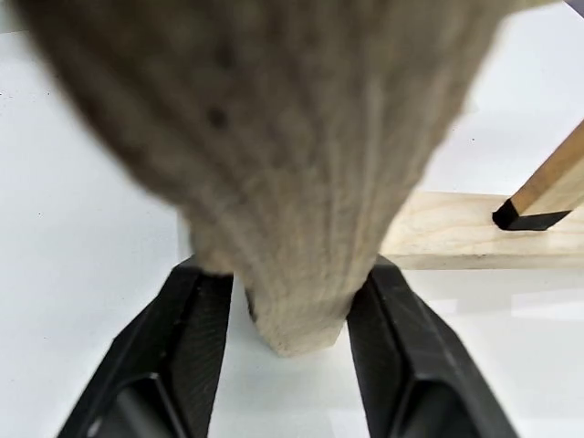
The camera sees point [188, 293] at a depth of sixty-seven millimetres.
